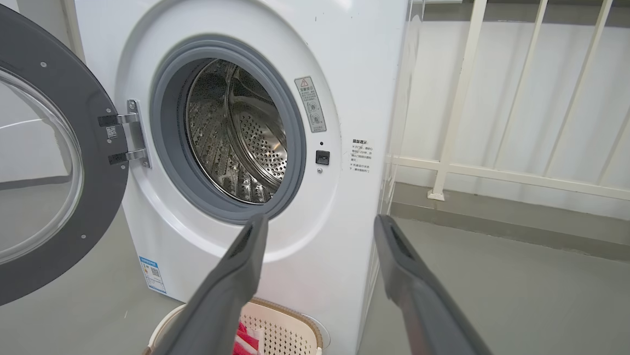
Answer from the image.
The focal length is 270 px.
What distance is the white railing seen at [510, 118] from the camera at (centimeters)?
112.0 centimeters

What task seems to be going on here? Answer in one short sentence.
The robot seems to be moving laundry between the basket and the washing machine.

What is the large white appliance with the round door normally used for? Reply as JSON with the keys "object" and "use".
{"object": "washing machine", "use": "washing clothes"}

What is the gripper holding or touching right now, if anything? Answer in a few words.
Nothing; it's open and empty.

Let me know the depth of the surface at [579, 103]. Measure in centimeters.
109.9 centimeters

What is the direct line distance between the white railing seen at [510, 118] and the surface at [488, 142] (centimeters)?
18.1 centimeters

